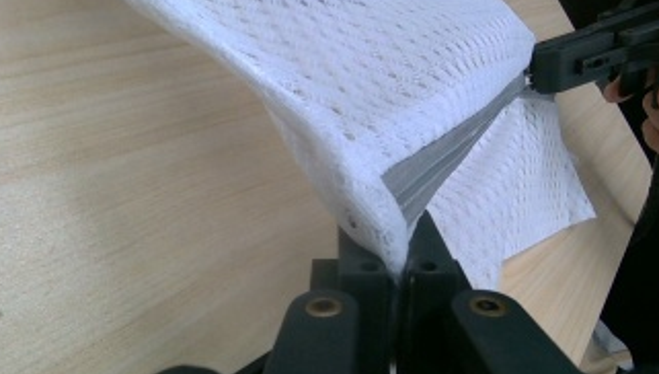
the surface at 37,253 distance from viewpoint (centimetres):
11.0
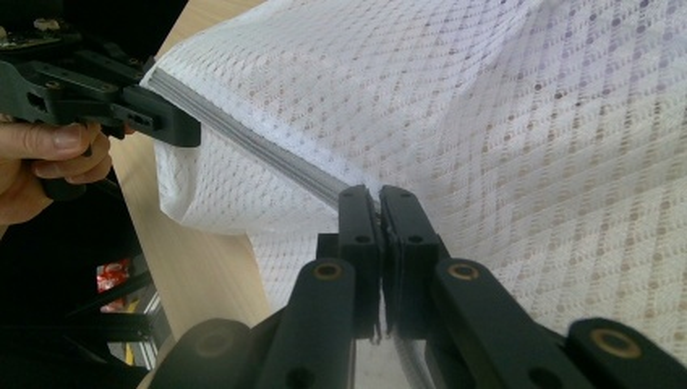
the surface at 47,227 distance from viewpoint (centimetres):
115.8
